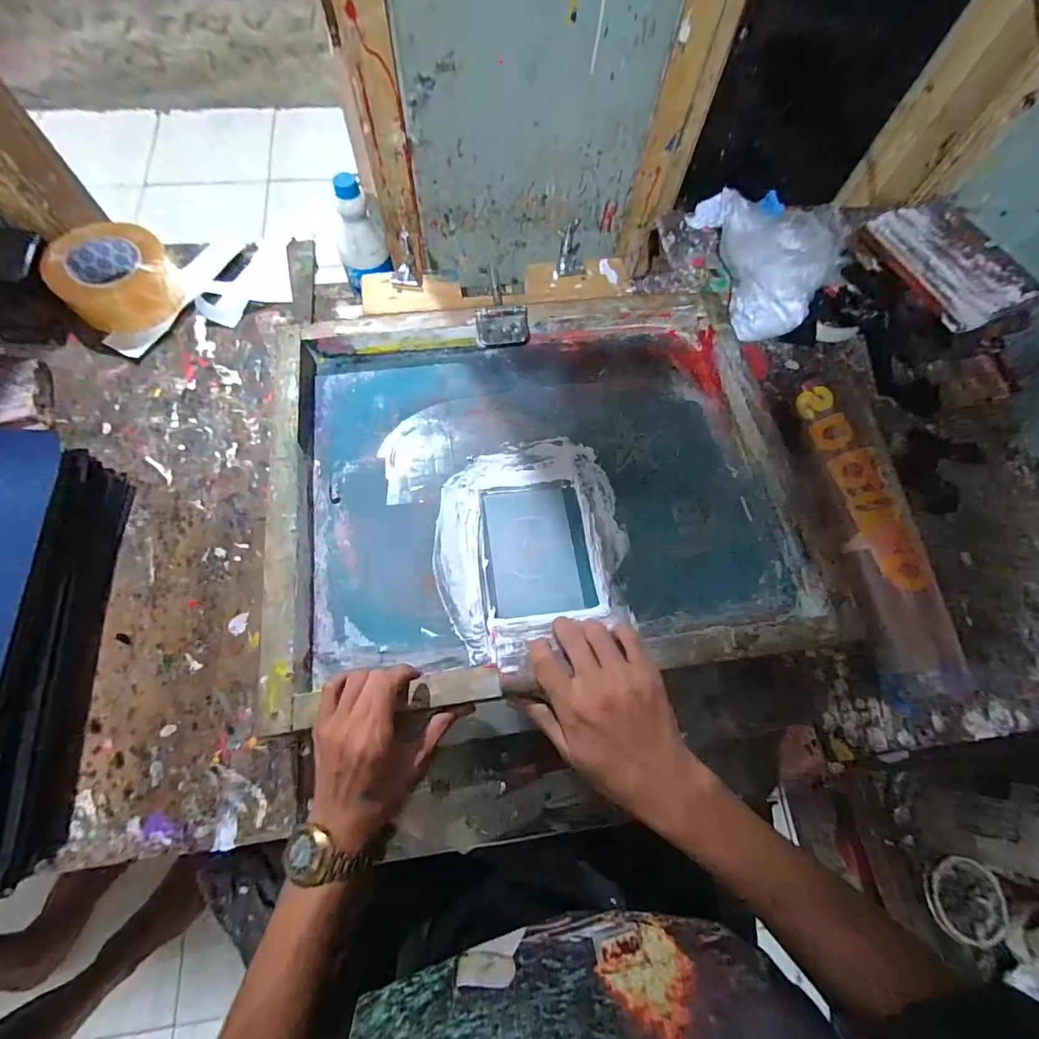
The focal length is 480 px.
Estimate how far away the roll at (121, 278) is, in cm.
59.2
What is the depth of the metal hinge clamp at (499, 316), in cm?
59.0
